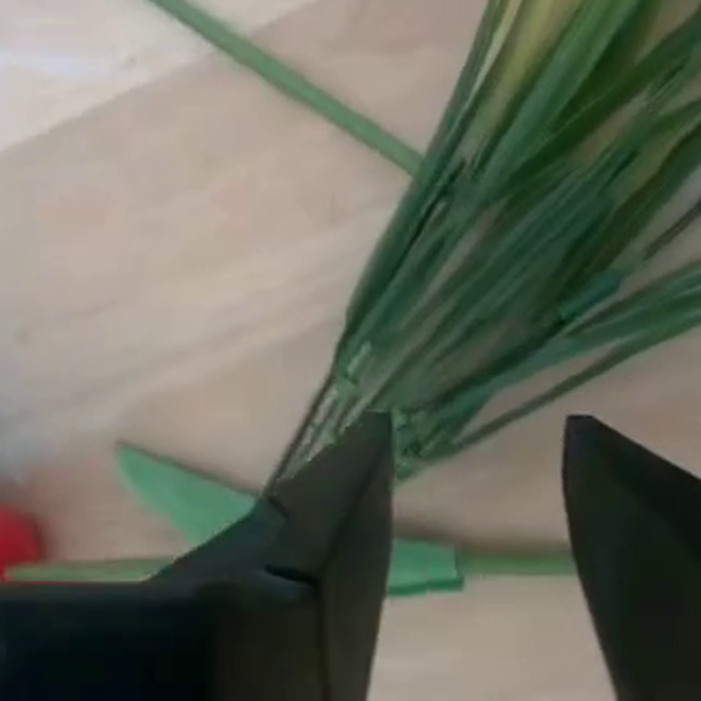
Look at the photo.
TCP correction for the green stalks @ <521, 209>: Right 1.0 centimeters, then up 2.8 centimeters
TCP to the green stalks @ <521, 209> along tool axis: 4.0 centimeters
